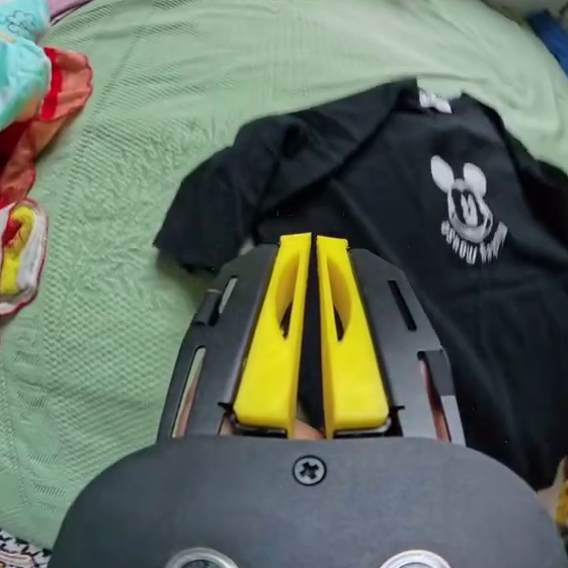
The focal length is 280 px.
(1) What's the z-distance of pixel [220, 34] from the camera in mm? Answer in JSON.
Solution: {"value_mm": 364}
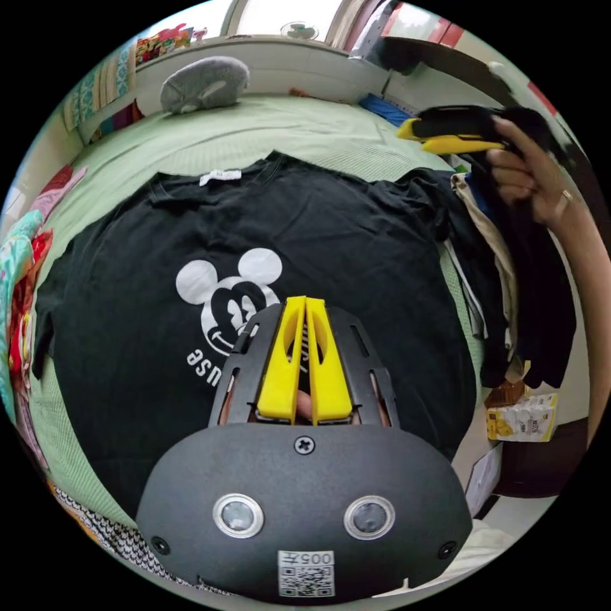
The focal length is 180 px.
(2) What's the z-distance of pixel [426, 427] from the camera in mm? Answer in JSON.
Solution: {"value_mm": 177}
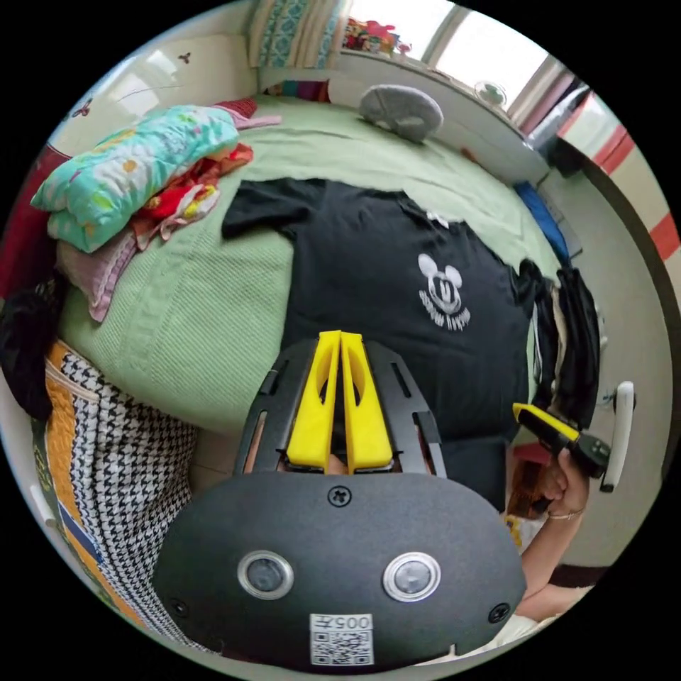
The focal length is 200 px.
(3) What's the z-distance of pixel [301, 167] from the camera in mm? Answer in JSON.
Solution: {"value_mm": 414}
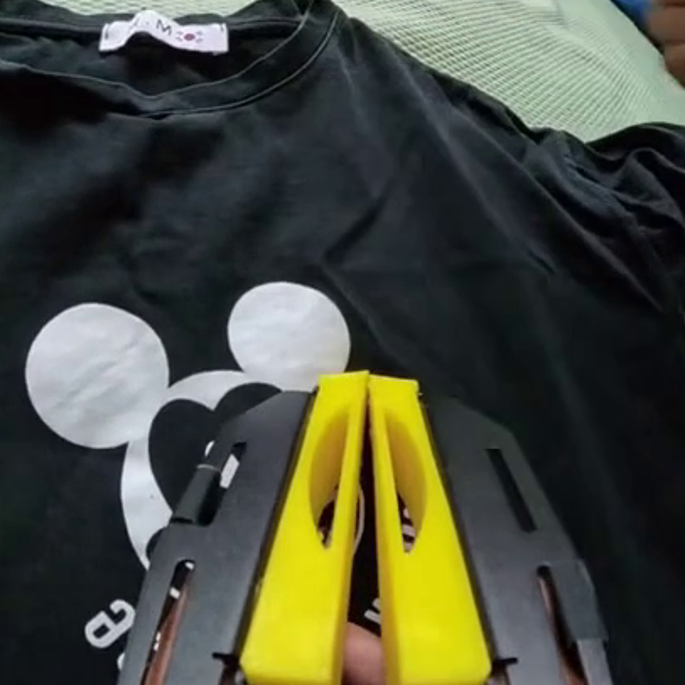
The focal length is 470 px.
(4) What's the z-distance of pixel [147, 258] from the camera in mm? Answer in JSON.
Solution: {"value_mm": 178}
